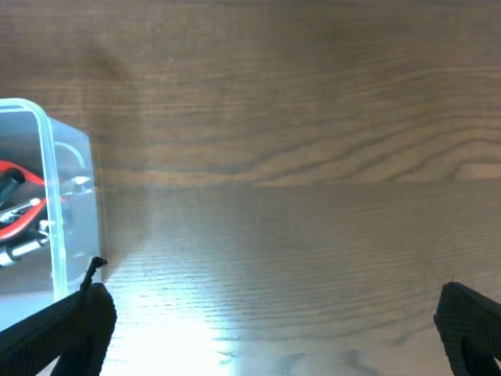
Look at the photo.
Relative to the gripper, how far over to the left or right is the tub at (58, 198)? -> 162 mm to the left
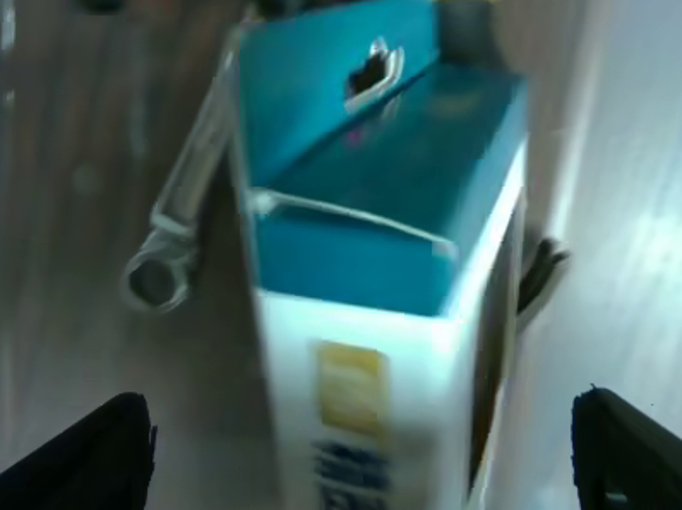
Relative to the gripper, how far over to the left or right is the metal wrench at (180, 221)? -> 59 mm to the left
